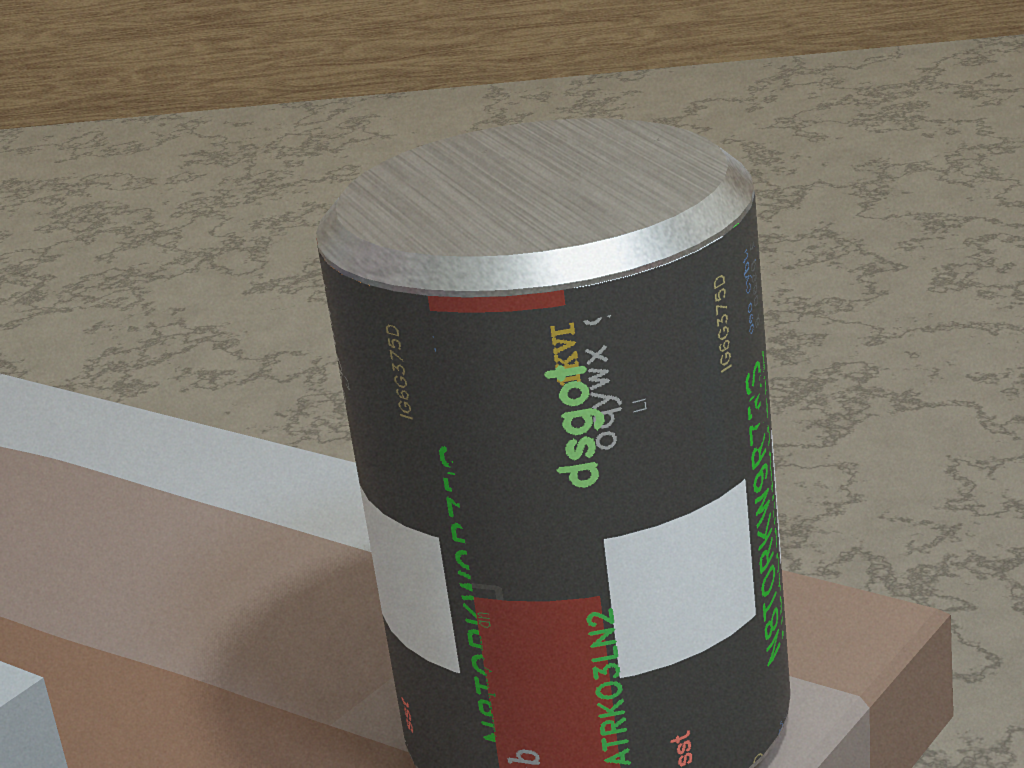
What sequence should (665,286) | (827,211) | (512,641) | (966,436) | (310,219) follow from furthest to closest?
(310,219), (827,211), (966,436), (512,641), (665,286)

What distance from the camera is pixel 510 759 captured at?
0.33 m

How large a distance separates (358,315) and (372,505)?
39 millimetres

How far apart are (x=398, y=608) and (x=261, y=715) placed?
64 millimetres

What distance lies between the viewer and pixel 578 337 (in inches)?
11.46

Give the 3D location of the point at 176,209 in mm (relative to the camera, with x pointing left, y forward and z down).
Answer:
(568, 3215, -295)

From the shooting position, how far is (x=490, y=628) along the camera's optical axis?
316 millimetres

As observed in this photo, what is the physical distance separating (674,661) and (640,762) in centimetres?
2.0

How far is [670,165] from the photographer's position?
31.7 centimetres

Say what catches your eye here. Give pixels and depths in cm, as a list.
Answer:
- can [565, 445]: 29.8 cm

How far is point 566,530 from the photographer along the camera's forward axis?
1.001 ft

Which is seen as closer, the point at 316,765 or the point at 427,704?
the point at 427,704

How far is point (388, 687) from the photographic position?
0.38 metres

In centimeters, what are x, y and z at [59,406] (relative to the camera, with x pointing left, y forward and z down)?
(12.6, 53.0, 0.6)

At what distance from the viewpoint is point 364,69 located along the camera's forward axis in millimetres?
3676

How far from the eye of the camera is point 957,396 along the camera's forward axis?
2.24m

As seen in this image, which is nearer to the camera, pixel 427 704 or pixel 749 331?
pixel 749 331

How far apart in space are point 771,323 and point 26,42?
186.7cm
